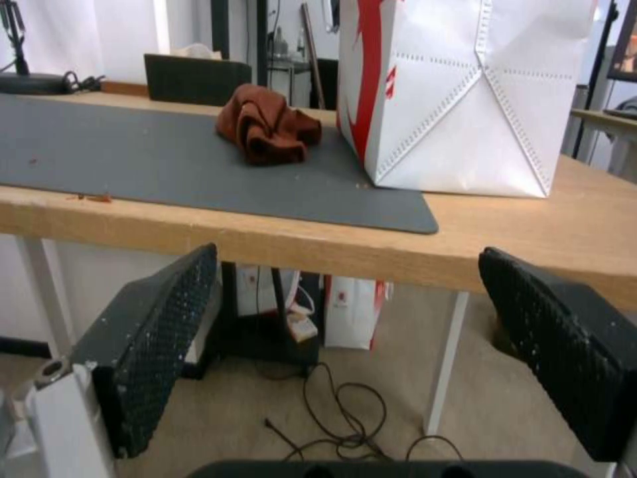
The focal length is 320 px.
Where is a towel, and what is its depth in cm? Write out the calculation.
Position in the image: (273, 133)
Edges: (246, 159), (286, 103)
Span in pixels = √((286 - 246)² + (159 - 103)²) = 69 px
Physical span ≈ 8.5 cm
Depth = focal length · physical span / span in pixels = 320 · 8.5 / 69 = 39.4 cm
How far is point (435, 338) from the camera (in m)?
1.420
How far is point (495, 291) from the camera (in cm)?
11.5
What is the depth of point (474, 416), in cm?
113.9
